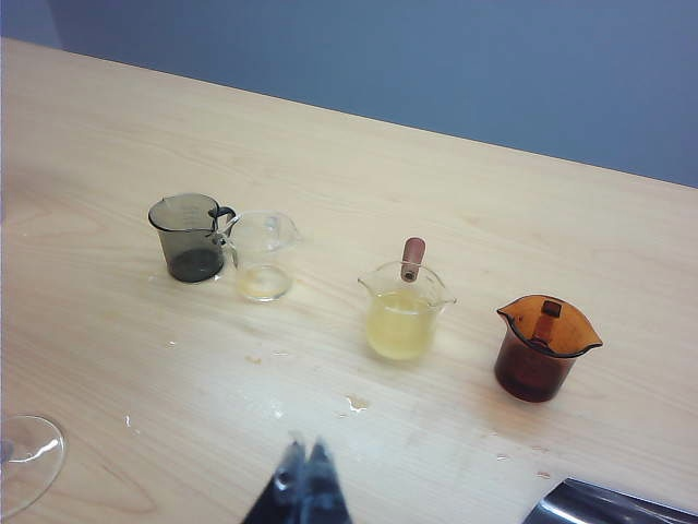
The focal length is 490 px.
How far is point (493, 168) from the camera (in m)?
0.648
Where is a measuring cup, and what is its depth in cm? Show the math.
Position in the image: (406, 308)
Opposite edges: (402, 261), (417, 356)
Size in the image = √((417 − 402)² + (356 − 261)²) = 96 px
Physical size ≈ 8.1 cm
Depth = focal length × physical size / size in the image = 490 × 8.1 / 96 = 41.3 cm
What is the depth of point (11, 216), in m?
0.516
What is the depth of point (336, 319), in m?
0.433
